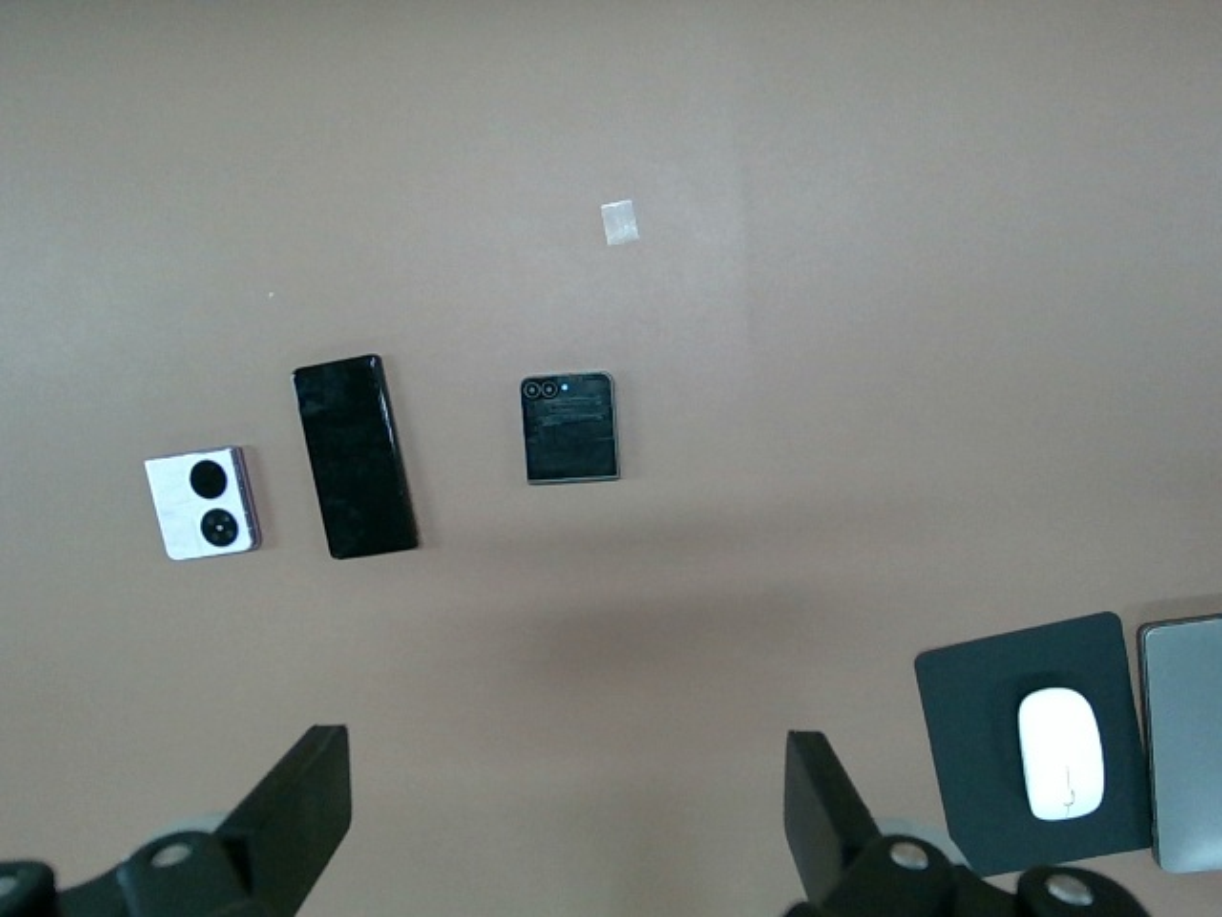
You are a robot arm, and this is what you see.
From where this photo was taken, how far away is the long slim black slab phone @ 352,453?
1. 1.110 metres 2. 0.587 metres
2
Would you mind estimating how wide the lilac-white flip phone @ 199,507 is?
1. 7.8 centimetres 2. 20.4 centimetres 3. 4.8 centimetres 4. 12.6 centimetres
1
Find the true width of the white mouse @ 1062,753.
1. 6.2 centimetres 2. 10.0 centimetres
1
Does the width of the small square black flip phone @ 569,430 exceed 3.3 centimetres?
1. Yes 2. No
1
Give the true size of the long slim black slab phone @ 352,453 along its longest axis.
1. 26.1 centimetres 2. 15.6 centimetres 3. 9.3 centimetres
2
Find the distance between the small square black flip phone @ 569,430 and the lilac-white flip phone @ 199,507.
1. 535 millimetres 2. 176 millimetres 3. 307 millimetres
3
